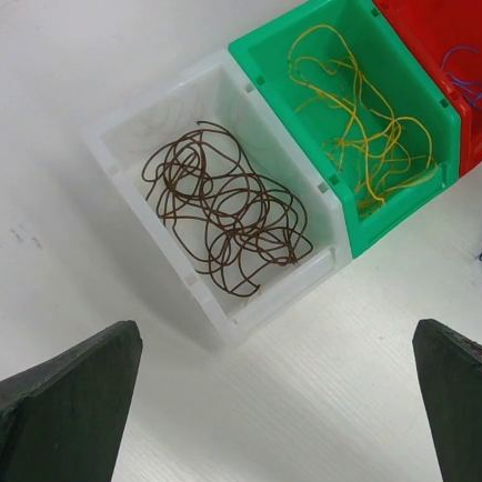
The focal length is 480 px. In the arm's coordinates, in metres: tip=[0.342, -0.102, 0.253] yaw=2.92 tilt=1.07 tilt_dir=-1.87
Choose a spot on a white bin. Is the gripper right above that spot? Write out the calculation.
White bin: pixel (210, 94)
Where the gripper would land: (239, 344)
Offset right in the picture ~ -0.025 m
Offset up in the picture ~ 0.190 m
Picture right, in the arm's axes = (cos(yaw), sin(yaw)) = (cos(2.92), sin(2.92)) = (-0.976, 0.220)
Picture up, in the arm's axes = (-sin(yaw), cos(yaw)) = (-0.220, -0.976)
Move = offset right * picture right + offset up * picture up = -0.025 * (-0.976, 0.220) + 0.190 * (-0.220, -0.976) = (-0.017, -0.191) m
Goal = tip + move = (0.342, -0.102) + (-0.017, -0.191) = (0.325, -0.293) m
Length of the move = sqrt((-0.017)**2 + (-0.191)**2) = 0.192 m
Lined up (within 0.02 m)? 0.192 >= 0.02, so no
